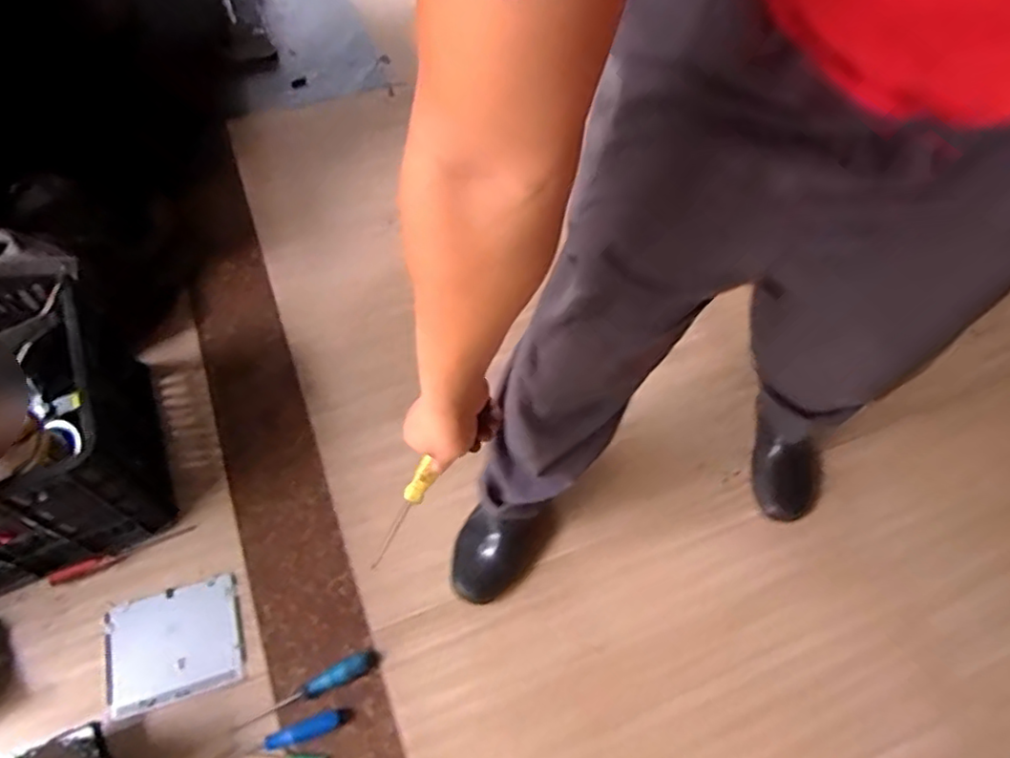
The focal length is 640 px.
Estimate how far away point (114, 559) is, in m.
0.981
